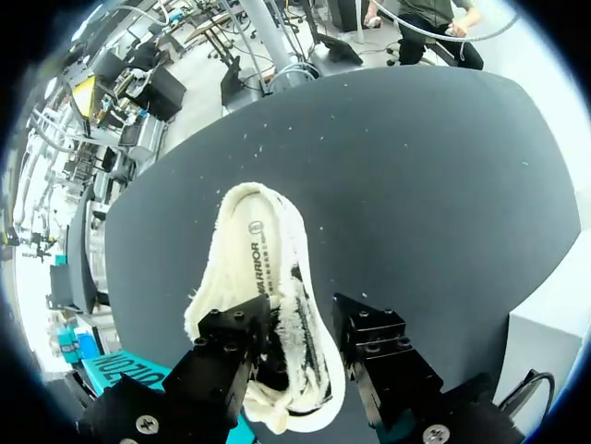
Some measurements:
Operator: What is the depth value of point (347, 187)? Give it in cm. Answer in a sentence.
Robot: Measured from the camera, point (347, 187) is 19 centimetres away.
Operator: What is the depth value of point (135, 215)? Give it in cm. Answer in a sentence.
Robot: Measured from the camera, point (135, 215) is 29 centimetres away.
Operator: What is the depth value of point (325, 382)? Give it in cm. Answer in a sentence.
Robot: Measured from the camera, point (325, 382) is 12 centimetres away.
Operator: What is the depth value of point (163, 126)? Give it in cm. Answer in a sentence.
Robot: Measured from the camera, point (163, 126) is 144 centimetres away.
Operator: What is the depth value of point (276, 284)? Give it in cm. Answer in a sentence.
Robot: Measured from the camera, point (276, 284) is 17 centimetres away.
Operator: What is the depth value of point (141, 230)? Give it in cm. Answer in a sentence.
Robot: Measured from the camera, point (141, 230) is 28 centimetres away.
